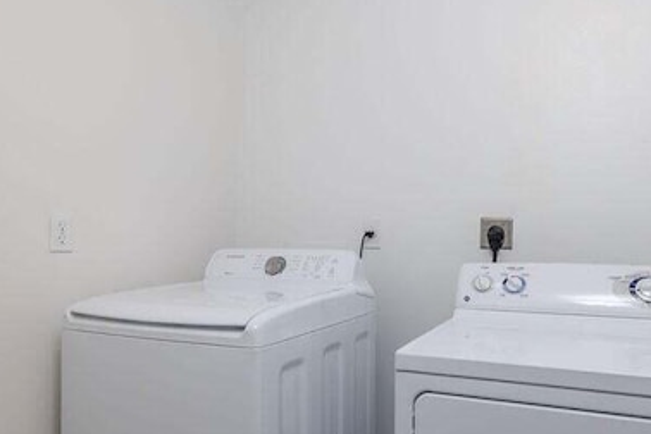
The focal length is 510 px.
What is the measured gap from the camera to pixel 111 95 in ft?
5.66

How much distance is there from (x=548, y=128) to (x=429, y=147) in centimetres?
42

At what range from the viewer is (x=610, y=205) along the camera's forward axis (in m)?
1.59

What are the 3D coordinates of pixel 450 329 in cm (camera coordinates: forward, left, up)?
(132, -34, -30)

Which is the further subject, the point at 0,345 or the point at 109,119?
the point at 109,119

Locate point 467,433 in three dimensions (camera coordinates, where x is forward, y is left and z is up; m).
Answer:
(0.97, -0.28, -0.43)

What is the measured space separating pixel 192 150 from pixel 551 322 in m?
1.44

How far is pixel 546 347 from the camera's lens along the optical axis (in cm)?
109

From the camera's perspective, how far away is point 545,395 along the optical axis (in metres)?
0.92

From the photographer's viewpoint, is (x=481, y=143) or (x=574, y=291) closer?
(x=574, y=291)

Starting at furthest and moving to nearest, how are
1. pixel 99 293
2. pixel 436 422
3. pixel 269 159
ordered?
pixel 269 159
pixel 99 293
pixel 436 422

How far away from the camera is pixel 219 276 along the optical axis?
1.84 metres

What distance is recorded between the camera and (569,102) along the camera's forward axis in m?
1.66

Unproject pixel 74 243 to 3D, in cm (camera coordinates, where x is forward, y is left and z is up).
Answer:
(158, 73, -8)

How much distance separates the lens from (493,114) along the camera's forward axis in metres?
1.77

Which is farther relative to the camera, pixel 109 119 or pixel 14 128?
pixel 109 119

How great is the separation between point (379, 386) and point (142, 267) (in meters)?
0.95

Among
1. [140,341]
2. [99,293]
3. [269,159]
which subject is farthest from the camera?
[269,159]

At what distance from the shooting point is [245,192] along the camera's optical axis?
225 centimetres

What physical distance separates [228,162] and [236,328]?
3.79 ft

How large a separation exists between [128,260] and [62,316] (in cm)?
28

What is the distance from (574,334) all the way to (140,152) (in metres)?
1.49

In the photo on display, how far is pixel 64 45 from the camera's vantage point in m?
1.59
